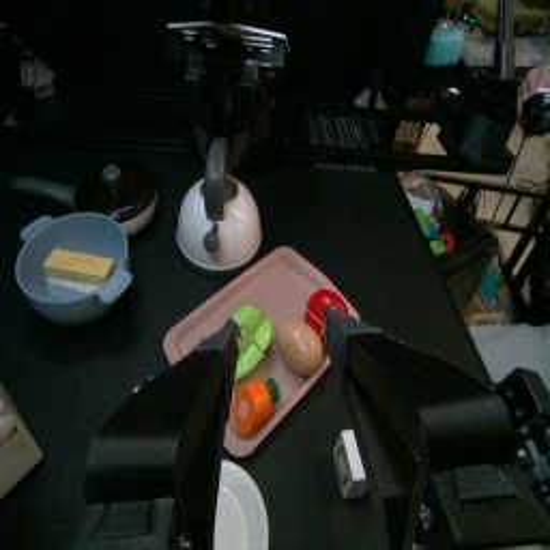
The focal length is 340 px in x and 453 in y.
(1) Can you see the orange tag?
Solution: no
(2) What distance is the light blue bowl from the camera at?
Solution: Maybe 398 mm.
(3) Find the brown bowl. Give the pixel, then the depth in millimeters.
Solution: No brown bowl in view, so I can't say.
(4) How far back from the lens is the point at (63, 505)?
Solution: I'd estimate 299 mm.
